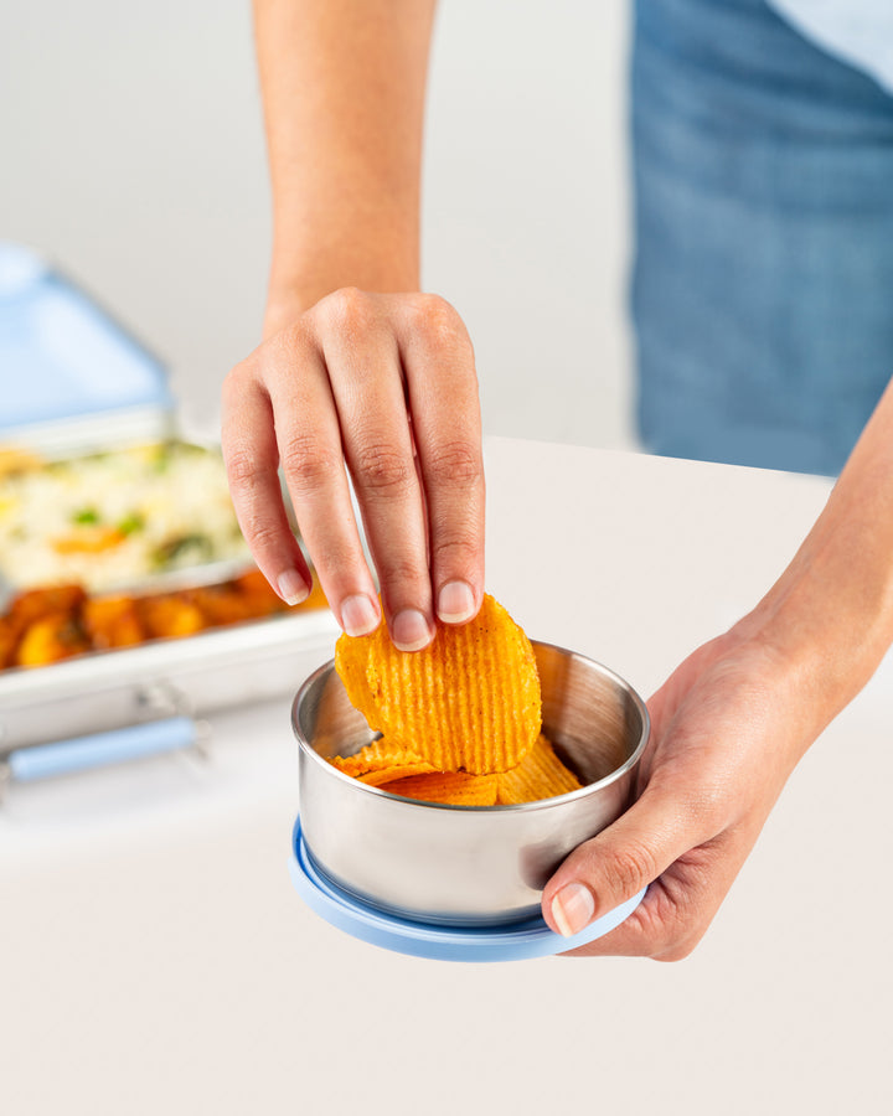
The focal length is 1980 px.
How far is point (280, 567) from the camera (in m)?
0.60
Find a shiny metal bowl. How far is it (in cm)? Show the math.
Pixel: (465, 837)
Endpoints: (306, 845), (641, 753)
Size in pixels = sqrt((641 - 306)^2 + (845 - 753)^2) = 347 px
Real size: about 9.7 cm
Distance = focal length * real size / size in pixels = 1980 * 9.7 / 347 = 55.3 cm
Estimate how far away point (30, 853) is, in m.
0.76
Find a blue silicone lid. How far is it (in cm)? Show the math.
Pixel: (435, 935)
Endpoints: (302, 898), (614, 928)
Size in pixels = sqrt((614 - 302)^2 + (928 - 898)^2) = 313 px
Real size: about 8.9 cm
Distance = focal length * real size / size in pixels = 1980 * 8.9 / 313 = 56.3 cm
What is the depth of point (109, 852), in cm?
75.7
